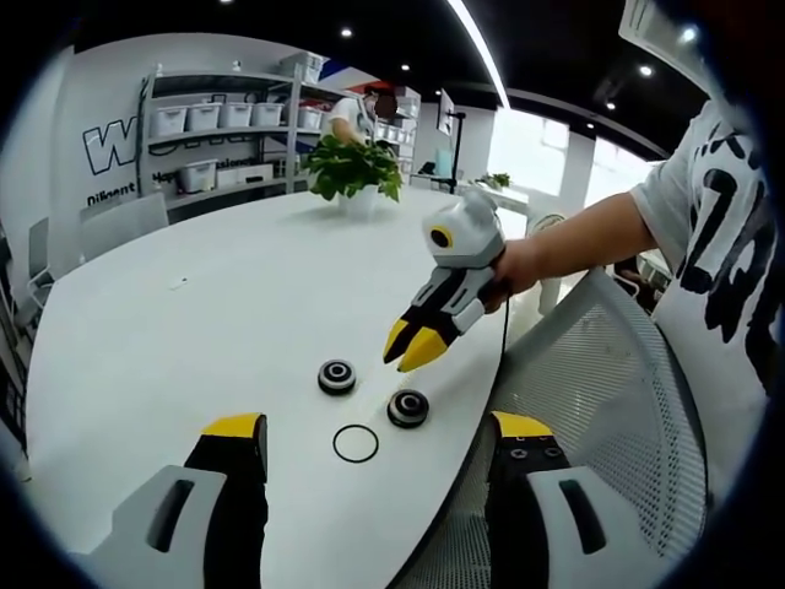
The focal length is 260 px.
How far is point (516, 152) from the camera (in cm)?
416.0
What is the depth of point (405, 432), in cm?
24.0
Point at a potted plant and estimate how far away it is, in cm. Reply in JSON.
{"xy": [352, 171], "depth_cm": 79.5}
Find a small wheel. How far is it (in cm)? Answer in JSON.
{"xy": [336, 379], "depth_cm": 26.9}
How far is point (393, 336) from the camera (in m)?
0.270
